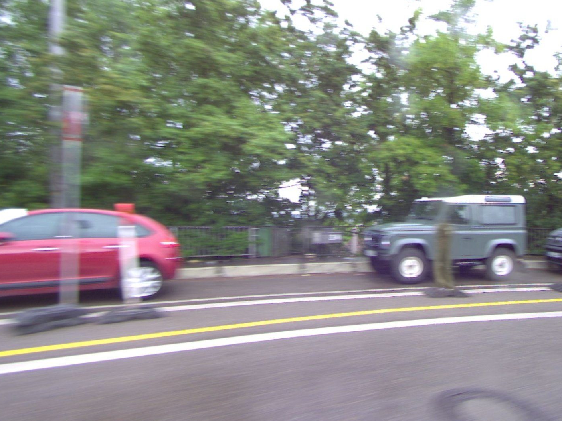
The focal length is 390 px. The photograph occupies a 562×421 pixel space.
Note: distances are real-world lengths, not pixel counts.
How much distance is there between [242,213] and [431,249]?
7.65 m

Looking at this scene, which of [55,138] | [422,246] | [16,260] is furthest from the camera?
[55,138]

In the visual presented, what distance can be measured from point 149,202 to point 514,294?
9.12m

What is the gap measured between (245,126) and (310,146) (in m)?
3.52

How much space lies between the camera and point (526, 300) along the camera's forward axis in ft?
21.5

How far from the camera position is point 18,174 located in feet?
36.8

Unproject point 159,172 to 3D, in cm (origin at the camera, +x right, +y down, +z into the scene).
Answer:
(-326, -100, 1111)

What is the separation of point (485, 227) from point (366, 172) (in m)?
4.67

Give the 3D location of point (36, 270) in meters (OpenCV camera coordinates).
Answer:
(-3.60, 0.87, 6.29)

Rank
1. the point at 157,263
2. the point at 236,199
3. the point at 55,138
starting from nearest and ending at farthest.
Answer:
the point at 157,263, the point at 55,138, the point at 236,199

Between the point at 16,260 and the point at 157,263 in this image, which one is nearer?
the point at 16,260

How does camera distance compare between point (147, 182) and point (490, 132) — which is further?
point (490, 132)

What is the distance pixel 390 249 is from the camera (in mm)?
8338

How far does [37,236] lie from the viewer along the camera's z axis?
628 centimetres

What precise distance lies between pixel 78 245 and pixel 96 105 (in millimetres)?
4628

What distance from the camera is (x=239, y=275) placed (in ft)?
30.3

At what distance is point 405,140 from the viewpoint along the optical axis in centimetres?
1102

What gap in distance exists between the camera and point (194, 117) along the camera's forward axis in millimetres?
10734

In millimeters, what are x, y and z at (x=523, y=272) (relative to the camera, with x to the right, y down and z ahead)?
(6227, 1547, 9477)

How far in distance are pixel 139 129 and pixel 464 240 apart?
8653mm

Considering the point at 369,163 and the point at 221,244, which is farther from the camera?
the point at 369,163

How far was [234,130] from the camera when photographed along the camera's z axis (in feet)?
33.6

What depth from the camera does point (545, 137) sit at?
13578 millimetres
